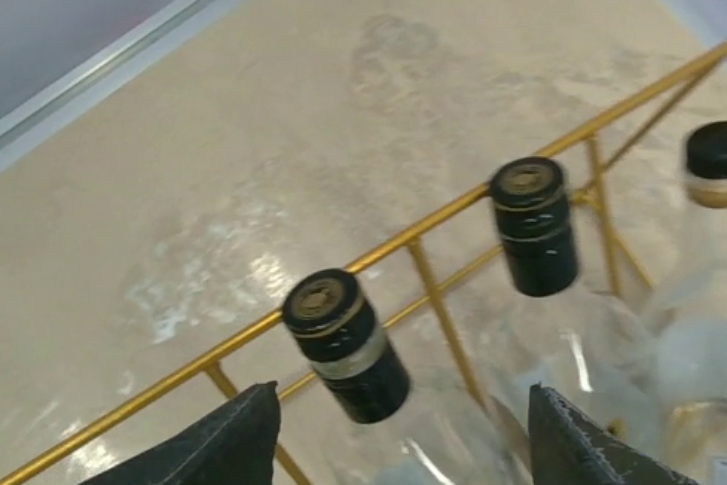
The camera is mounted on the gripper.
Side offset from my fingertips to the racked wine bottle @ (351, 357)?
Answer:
left 0.8 inches
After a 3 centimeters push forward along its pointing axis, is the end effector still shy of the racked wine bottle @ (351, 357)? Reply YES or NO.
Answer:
YES
